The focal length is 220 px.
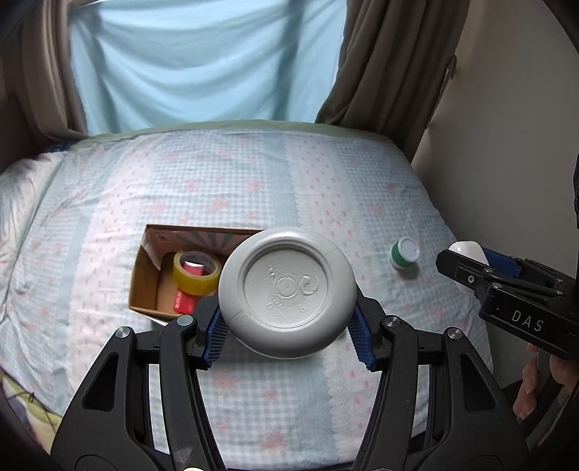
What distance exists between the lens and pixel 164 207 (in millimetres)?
521

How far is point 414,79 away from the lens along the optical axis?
0.689m

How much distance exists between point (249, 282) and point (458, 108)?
3.319ft

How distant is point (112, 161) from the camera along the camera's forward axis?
0.585 meters

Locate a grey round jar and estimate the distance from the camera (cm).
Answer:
(287, 292), 7.7 cm

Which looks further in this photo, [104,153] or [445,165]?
[445,165]

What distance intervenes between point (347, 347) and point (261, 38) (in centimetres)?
107.9

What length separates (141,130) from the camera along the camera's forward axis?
70.1 cm

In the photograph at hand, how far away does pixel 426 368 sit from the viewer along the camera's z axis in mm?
352

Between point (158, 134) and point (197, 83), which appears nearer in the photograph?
point (158, 134)

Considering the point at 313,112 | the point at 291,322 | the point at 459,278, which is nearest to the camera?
the point at 291,322

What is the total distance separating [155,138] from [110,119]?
541 millimetres

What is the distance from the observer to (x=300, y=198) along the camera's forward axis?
23.55 inches

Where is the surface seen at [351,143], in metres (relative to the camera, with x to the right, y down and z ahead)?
(0.235, -0.294, 0.782)

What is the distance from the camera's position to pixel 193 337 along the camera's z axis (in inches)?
2.65

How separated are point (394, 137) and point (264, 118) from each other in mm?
644

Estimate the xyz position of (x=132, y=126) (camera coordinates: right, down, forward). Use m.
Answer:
(-0.826, -0.500, 0.880)

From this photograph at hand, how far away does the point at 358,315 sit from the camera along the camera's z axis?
7.9cm
